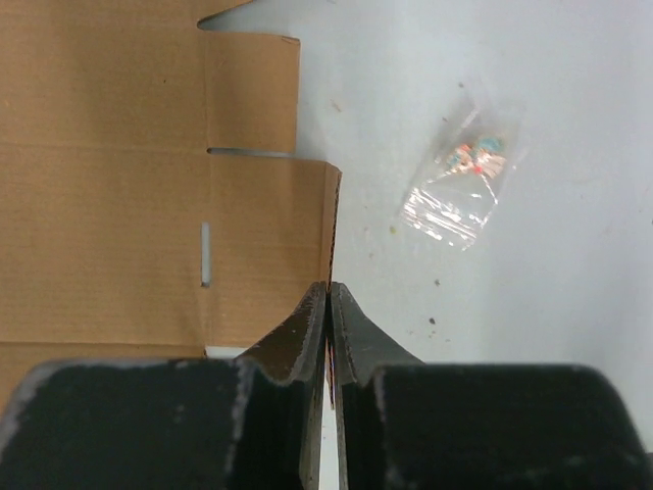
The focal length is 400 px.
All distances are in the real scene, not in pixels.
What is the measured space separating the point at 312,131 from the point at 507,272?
0.116 m

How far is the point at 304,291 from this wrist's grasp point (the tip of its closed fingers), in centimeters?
4.1

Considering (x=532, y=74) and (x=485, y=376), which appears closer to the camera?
(x=485, y=376)

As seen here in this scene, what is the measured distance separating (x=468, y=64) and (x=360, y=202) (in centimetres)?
7.6

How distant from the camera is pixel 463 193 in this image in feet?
0.608

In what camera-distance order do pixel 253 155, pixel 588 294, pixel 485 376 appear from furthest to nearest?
pixel 588 294, pixel 253 155, pixel 485 376

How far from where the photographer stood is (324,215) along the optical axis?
0.595 feet

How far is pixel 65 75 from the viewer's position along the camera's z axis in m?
0.160

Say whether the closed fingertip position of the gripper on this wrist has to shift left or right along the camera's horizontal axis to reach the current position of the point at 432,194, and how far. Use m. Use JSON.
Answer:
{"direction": "right", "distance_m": 0.048}

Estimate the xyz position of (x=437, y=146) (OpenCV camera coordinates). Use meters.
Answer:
(0.048, -0.046, 0.180)

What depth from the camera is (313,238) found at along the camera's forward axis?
0.601 ft

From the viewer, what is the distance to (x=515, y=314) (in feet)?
0.663

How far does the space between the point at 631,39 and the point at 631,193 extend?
2.74 inches

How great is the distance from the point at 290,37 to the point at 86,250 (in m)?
0.129

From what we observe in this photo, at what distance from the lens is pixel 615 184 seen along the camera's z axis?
0.191m

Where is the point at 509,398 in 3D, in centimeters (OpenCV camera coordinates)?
(1.5, 1.2, 3.2)

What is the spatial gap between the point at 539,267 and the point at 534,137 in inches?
2.50

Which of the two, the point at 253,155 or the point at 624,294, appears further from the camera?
the point at 624,294

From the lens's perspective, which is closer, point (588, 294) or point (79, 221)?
point (79, 221)

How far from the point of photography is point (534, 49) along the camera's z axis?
0.572 feet

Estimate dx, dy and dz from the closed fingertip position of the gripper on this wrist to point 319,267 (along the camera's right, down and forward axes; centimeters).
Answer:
(-0.4, -0.7, 3.7)

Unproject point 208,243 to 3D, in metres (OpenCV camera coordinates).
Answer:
(-0.055, -0.002, 0.180)

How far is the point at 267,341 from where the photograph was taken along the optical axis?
90mm

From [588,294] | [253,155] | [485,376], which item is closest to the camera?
[485,376]

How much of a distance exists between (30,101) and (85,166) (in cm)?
3.2

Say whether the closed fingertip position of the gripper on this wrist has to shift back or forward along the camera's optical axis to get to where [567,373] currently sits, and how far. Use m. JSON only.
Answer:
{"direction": "back", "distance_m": 0.115}

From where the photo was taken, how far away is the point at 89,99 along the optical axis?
163mm
